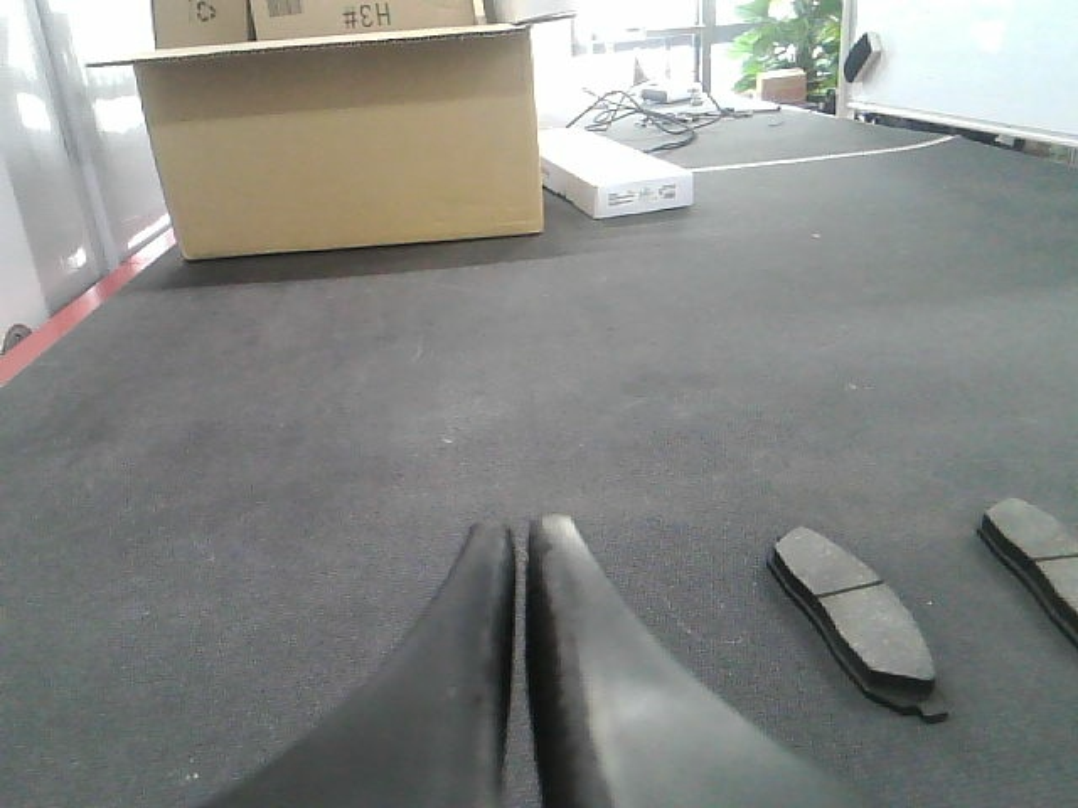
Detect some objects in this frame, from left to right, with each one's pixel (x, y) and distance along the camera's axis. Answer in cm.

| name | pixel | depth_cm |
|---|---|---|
| large cardboard box | [408, 137] | 99.8 |
| white box | [600, 175] | 114.9 |
| black cable | [608, 108] | 225.6 |
| gray brake pad | [864, 625] | 34.7 |
| whiteboard | [1009, 68] | 133.8 |
| gray brake pad | [1043, 552] | 38.1 |

